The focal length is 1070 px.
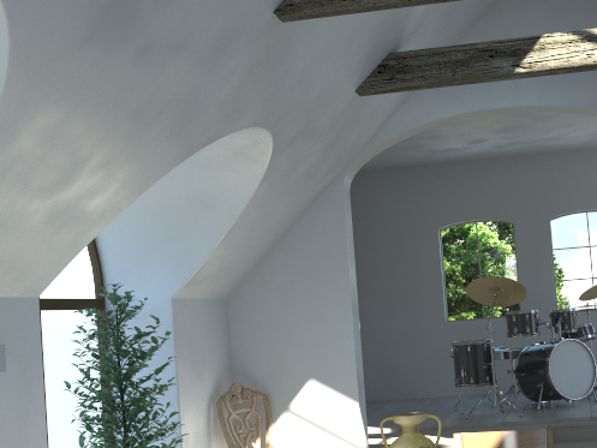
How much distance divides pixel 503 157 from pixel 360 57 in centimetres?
685

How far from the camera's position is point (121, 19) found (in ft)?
14.0

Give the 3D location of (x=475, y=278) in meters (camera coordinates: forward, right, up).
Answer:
(13.34, 2.24, -0.68)

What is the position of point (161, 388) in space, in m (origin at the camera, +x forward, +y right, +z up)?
(6.82, -0.86, -1.04)

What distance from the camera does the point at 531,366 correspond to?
10787 millimetres

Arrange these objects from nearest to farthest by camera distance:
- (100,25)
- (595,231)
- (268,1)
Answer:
(100,25), (268,1), (595,231)

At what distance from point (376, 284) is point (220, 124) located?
7967 mm

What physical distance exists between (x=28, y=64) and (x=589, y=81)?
5.15 m

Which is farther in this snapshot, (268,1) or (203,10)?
(268,1)

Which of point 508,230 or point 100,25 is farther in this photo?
point 508,230

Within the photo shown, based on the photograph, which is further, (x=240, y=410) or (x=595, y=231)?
(x=595, y=231)

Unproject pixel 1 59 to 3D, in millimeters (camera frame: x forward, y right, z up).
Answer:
(3899, -1043, 580)

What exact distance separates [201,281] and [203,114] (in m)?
2.39

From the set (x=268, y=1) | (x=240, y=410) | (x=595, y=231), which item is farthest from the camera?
(x=595, y=231)

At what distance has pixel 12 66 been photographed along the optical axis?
13.0ft

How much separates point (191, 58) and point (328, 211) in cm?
362

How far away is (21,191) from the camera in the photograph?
4.69 m

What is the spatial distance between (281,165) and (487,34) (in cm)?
220

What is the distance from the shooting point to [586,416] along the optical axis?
31.5 ft

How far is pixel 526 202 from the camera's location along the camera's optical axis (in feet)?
43.1

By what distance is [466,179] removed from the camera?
1336 cm

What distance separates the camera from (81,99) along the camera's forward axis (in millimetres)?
4494

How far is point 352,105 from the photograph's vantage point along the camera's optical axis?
291 inches
